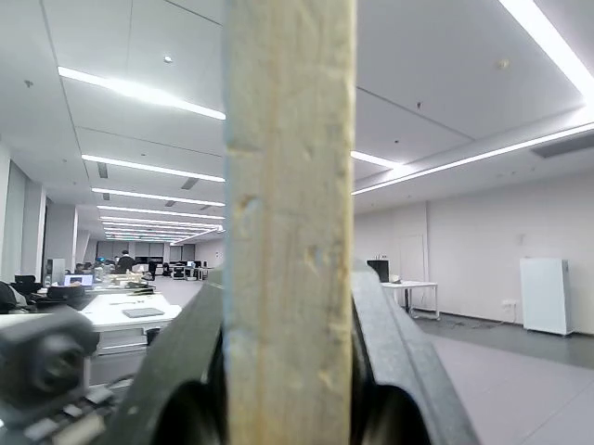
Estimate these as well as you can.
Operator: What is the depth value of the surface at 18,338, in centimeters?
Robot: 16.0 cm
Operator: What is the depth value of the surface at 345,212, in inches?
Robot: 2.3 in
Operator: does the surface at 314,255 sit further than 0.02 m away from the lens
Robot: Yes
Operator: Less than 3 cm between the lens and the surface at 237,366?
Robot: No
